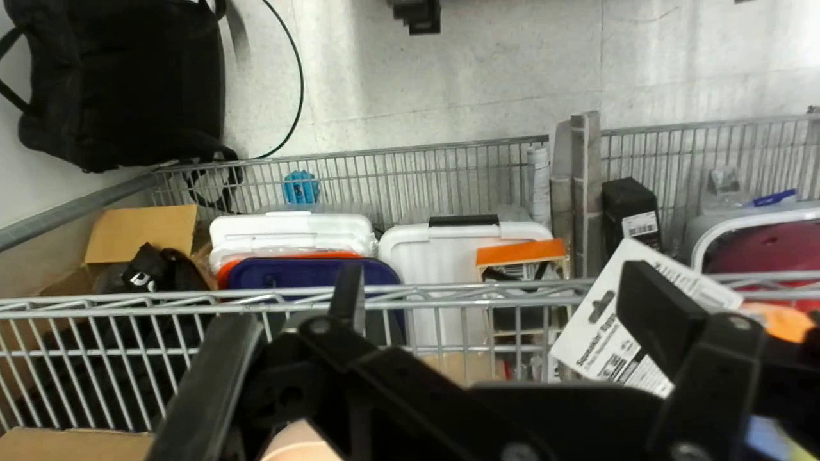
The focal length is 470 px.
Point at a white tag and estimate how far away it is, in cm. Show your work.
Position in the image: (639, 225)
Edge pixels: (622, 228), (656, 221)
Apparent span = √((656 - 622)² + (228 - 221)²) = 35 px
Real span ≈ 5.4 cm
Distance from the camera = focal length · real span / apparent span = 470 · 5.4 / 35 = 72.5 cm
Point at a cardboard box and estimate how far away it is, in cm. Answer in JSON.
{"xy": [27, 444], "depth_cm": 43.8}
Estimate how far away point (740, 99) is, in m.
0.91
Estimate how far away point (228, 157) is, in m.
1.02
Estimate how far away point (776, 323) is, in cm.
29.2
